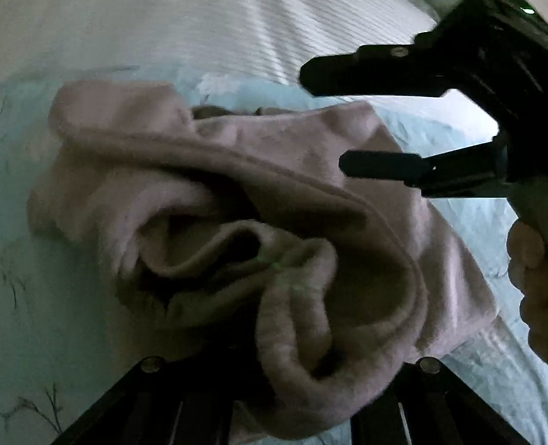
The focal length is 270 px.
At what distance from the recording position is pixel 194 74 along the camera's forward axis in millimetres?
334

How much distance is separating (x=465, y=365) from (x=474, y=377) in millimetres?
12

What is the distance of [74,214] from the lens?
0.124 m

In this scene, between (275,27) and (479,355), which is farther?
(275,27)

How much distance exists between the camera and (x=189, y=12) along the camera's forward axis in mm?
289

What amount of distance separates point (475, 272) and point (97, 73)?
20.18 inches

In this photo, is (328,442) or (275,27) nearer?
(328,442)

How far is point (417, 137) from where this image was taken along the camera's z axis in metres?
0.382

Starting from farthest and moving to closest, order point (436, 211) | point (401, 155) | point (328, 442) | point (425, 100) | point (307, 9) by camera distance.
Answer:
point (425, 100) → point (307, 9) → point (436, 211) → point (401, 155) → point (328, 442)

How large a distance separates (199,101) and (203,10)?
154mm

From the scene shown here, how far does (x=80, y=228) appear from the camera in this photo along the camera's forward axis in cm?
12.4

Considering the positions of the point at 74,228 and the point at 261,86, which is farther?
the point at 261,86

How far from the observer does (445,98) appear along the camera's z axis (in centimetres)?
47.3

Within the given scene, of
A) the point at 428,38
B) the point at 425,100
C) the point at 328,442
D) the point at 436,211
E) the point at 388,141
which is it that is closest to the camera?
the point at 428,38

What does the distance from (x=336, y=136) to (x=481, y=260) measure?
0.200m

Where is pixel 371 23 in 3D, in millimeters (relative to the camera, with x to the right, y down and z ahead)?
(163, -344, 356)

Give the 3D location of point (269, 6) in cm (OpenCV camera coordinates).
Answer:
(-1.2, -31.9, 31.0)

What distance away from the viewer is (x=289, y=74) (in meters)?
0.397

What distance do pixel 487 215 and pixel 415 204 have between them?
0.599ft

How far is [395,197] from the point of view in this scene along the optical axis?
20.9 centimetres

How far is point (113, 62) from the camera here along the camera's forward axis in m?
0.305

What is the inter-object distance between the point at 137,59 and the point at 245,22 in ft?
0.555

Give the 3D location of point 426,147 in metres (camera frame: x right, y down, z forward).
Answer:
(0.236, -0.116, 0.365)
